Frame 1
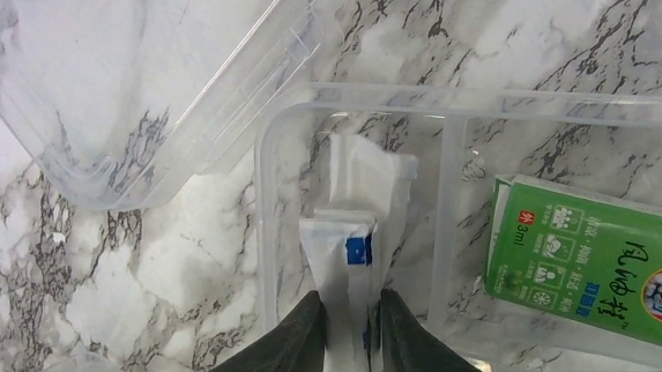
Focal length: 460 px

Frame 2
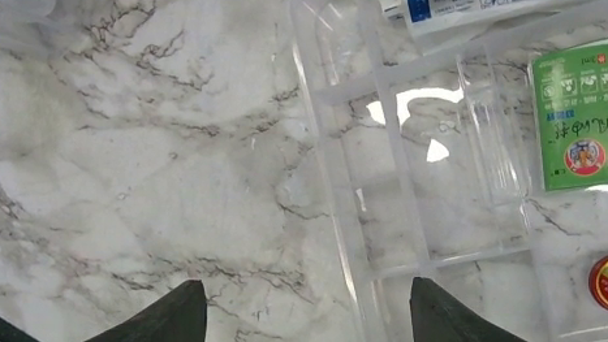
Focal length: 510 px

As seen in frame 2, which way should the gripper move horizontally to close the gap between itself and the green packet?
right
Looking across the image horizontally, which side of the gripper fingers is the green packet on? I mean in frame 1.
right
